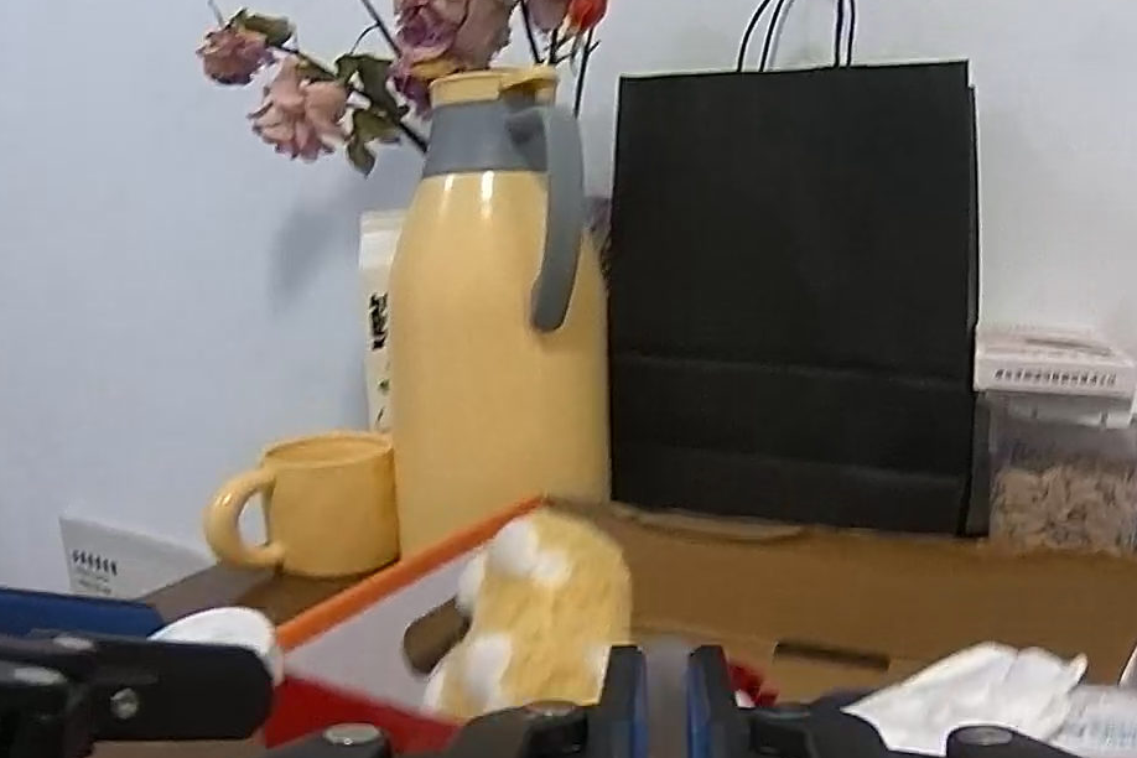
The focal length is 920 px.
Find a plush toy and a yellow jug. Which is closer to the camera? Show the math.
Plush toy: at (548, 593), depth ≈ 29.3 cm
Yellow jug: at (492, 291), depth ≈ 51.6 cm
Compare the depths: 29.3 < 51.6
Answer: plush toy
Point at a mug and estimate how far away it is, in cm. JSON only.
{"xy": [327, 487], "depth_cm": 56.0}
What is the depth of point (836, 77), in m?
0.557
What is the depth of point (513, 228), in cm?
51.8
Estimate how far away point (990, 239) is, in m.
0.641
